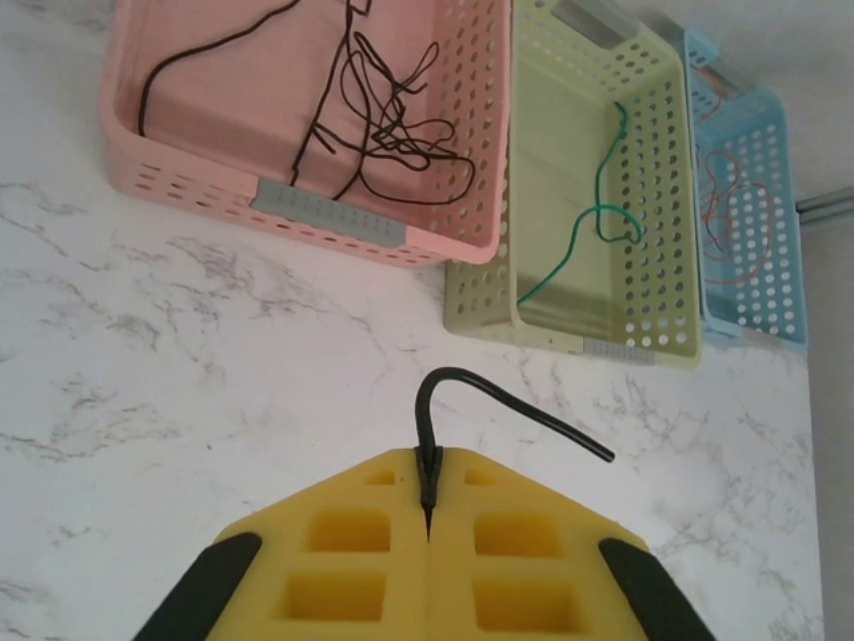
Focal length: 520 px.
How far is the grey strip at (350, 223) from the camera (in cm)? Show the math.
Physical span: about 7.8 cm
Endpoints: (256, 192), (404, 241)
Span in the image = sqrt((404 - 256)^2 + (241 - 192)^2) = 156 px
Distance from the camera = focal length * physical span / span in the image = 520 * 7.8 / 156 = 26.0 cm
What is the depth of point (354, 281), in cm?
34.8
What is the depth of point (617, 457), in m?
0.472
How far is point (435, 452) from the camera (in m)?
0.089
